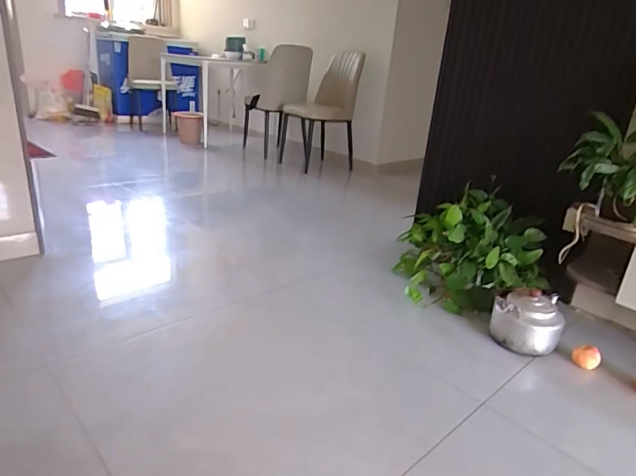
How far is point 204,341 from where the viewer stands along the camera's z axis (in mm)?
1329

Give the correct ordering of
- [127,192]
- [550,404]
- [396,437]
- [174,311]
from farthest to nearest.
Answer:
[127,192] → [174,311] → [550,404] → [396,437]

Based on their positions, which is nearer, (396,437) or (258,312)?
(396,437)

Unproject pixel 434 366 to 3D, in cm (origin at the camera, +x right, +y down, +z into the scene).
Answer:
(33.5, 36.8, 130.3)

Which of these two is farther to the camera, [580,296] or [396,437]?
[580,296]

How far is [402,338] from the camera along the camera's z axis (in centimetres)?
143.2

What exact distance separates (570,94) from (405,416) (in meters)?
1.337

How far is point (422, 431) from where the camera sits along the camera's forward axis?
3.481 ft

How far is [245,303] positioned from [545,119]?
1.326 metres

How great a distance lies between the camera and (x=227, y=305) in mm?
1477

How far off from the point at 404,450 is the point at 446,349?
445 millimetres

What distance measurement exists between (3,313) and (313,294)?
1021mm

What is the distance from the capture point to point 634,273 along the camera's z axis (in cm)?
129.3

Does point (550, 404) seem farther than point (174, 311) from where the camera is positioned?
No

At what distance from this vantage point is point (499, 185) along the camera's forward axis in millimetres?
1810

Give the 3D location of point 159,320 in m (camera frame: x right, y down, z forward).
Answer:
(-0.483, 0.253, 1.383)

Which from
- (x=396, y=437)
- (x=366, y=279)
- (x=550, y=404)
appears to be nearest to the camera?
(x=396, y=437)

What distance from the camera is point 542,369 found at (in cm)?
132.1

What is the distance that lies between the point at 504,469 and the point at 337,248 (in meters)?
1.224

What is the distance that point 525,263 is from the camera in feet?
5.177

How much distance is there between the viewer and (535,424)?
44.53 inches

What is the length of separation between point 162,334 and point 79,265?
542mm

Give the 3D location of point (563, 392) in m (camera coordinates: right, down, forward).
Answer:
(0.676, 0.426, 1.251)
